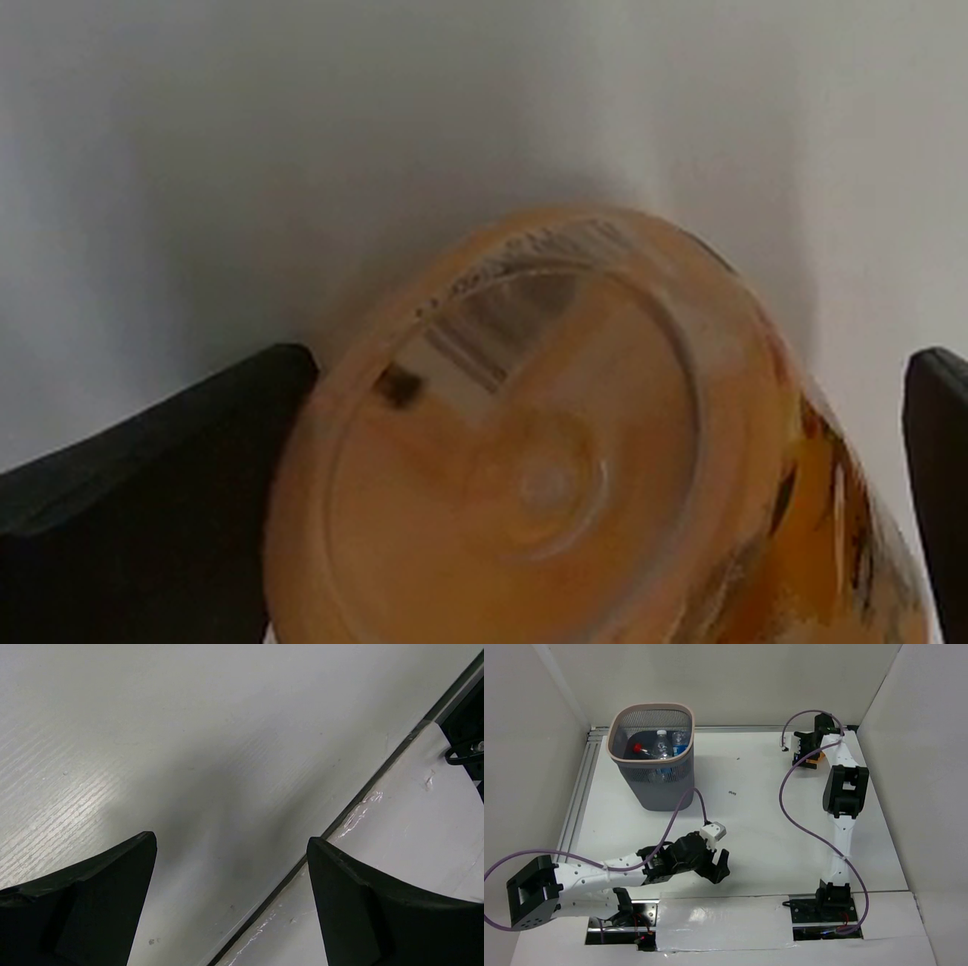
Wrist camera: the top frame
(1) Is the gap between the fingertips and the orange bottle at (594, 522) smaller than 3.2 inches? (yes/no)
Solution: yes
